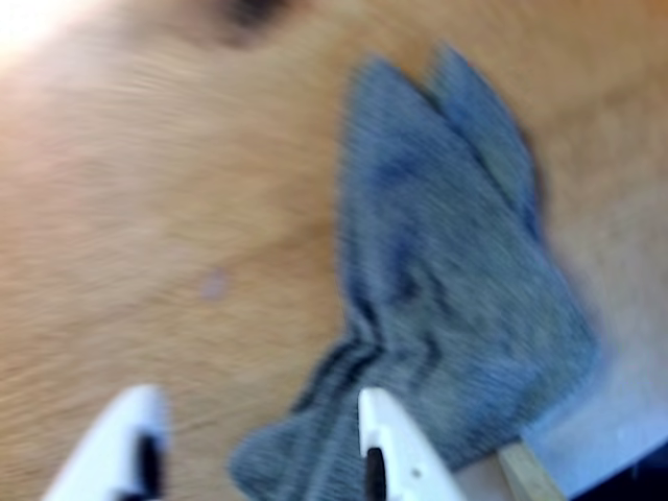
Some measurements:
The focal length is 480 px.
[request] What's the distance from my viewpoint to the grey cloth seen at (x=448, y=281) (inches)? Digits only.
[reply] 8.1
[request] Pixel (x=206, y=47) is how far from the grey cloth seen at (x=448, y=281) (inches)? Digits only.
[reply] 5.8
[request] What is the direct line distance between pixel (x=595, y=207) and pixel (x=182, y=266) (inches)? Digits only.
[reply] 7.9
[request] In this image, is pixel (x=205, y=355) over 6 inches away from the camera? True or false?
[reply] True.
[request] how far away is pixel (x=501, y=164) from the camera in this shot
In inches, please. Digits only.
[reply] 8.0
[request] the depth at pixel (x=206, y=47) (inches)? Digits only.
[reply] 7.4
